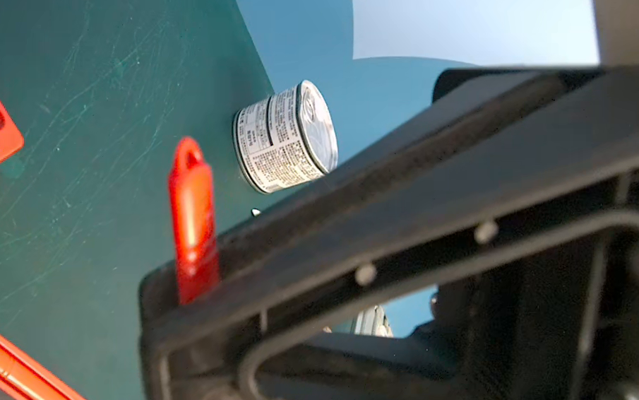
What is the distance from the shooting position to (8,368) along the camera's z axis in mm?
163

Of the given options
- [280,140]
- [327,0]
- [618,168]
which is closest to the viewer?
[618,168]

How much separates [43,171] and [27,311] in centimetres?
6.0

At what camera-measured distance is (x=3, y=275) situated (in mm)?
171

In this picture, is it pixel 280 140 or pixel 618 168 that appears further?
pixel 280 140

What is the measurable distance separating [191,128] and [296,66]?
0.689 ft

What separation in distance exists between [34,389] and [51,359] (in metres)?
0.014

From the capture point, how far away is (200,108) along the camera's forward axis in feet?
1.110

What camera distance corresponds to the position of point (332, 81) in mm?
514

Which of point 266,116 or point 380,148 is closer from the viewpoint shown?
point 380,148

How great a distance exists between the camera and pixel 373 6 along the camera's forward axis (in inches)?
18.93

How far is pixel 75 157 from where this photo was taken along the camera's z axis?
220mm

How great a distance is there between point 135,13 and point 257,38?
205mm

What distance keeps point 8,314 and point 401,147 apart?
0.565 feet

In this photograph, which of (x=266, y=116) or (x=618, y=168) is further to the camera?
(x=266, y=116)

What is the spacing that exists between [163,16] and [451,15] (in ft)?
0.936

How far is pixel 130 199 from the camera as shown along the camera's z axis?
0.249 m

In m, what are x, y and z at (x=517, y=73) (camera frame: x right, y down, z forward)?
(0.032, -0.019, 0.086)

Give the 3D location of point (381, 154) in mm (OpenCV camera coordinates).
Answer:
(9, -6, 76)

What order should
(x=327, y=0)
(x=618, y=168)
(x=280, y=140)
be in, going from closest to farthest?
(x=618, y=168) < (x=280, y=140) < (x=327, y=0)

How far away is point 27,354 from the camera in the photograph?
6.84 inches

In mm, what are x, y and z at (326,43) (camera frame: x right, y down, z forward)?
(2, -148, 497)

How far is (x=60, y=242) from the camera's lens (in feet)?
0.656
